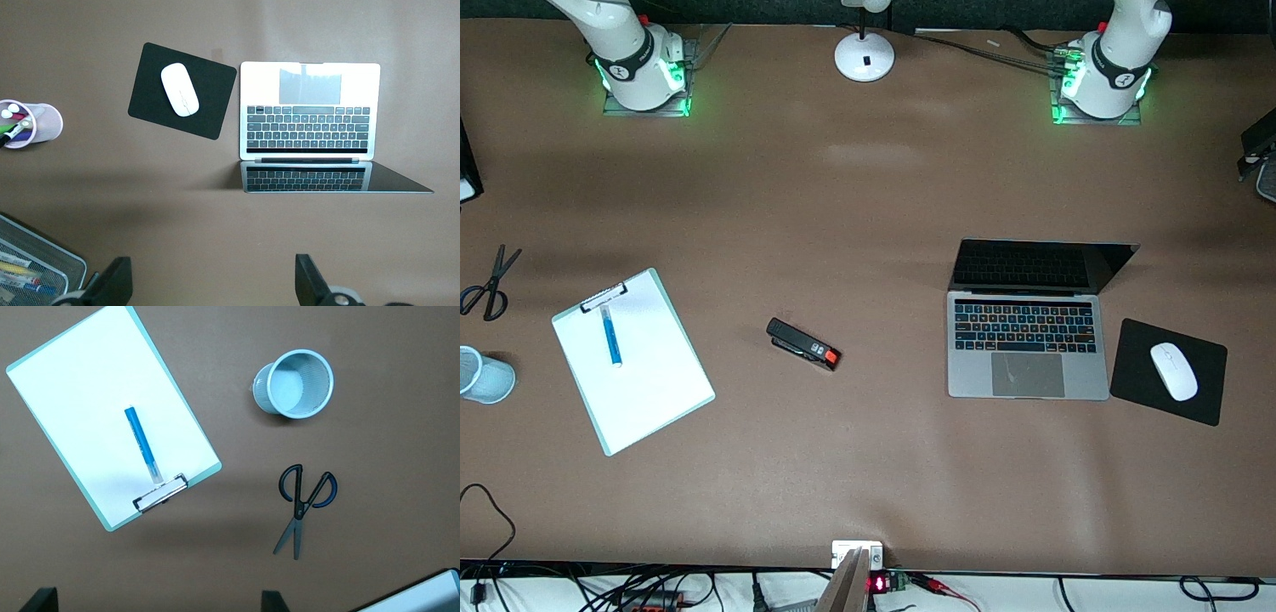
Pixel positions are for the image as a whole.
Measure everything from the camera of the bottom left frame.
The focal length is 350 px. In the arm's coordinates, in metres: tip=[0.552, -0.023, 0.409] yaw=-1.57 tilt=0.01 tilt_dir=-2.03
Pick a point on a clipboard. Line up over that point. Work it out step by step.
Clipboard: pixel (112, 409)
Spot straight below the gripper: (173, 479)
Gap right in the image ≈ -0.095 m
Gap up in the image ≈ 0.115 m
Image right, in the arm's axes = (cos(yaw), sin(yaw)) = (cos(-1.57), sin(-1.57)) = (0.001, -1.000)
Image up, in the arm's axes = (-sin(yaw), cos(yaw)) = (1.000, 0.001)
Move = gap right × image right + gap up × image up = -0.095 × (0.001, -1.000) + 0.115 × (1.000, 0.001) = (0.115, 0.095) m
New position = tip + move = (0.552, -0.023) + (0.115, 0.095) = (0.667, 0.072) m
Length of the move = √(0.115² + 0.095²) = 0.149 m
Lined up already (within 0.02 m)? 0.149 ≥ 0.02, so no
